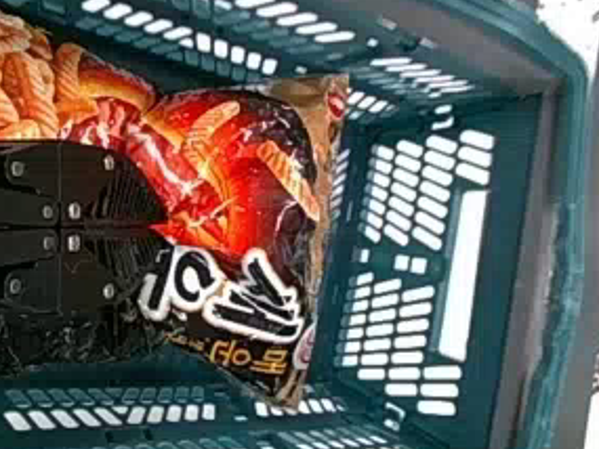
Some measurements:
### i need the depth for pixel (326, 99)
(in inches) Answer in JSON.
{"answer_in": 9.0}

### Check if pixel (471, 376) is closer to camera than pixel (373, 290). Answer in JSON.
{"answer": true}

### What depth does the camera see the crate seen at (520, 282) at in inches? Answer in JSON.
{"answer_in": 8.4}

### Depth estimate for pixel (572, 137), please. (in inches) Answer in JSON.
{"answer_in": 8.3}

### Depth of pixel (497, 403) from the viewer in inches? Answer in JSON.
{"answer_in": 8.4}

### Let me know the depth of pixel (55, 95). (in inches) Answer in JSON.
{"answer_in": 8.1}

### distance from camera to pixel (133, 261) in inches? Answer in JSON.
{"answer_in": 7.4}

